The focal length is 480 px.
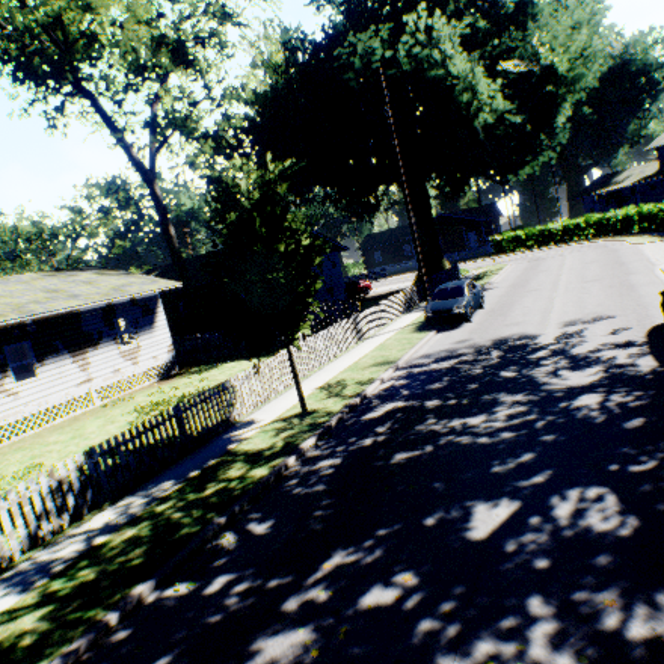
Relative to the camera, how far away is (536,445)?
8.54m

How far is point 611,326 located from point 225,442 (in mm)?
12032

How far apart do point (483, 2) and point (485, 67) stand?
184 inches

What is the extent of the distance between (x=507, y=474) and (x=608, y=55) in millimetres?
80423

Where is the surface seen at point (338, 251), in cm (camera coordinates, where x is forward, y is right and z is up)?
(3899, 55, 663)

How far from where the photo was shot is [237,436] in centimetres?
1259

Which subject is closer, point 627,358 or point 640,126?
point 627,358

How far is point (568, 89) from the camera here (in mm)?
34063

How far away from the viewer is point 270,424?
508 inches

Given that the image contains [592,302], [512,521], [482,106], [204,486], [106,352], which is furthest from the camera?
[482,106]

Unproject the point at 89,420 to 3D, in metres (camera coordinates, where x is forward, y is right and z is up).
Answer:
(19.20, -9.60, -3.46)

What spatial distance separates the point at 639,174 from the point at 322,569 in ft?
226

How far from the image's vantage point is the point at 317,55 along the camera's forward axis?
1528 inches

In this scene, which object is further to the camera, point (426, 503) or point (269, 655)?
point (426, 503)

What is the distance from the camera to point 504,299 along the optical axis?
80.9 ft

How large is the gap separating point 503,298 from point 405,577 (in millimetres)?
21373

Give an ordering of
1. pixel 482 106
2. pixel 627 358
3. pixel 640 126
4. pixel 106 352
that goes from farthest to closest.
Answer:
pixel 640 126 > pixel 482 106 > pixel 106 352 > pixel 627 358

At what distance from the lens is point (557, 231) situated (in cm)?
5169

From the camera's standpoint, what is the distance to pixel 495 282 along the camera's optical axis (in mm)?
32154

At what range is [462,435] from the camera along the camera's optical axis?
9714 mm

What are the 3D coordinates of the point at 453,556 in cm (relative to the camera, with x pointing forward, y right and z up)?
(623, 153, -281)

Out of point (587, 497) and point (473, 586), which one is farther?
point (587, 497)

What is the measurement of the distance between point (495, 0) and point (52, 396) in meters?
38.9
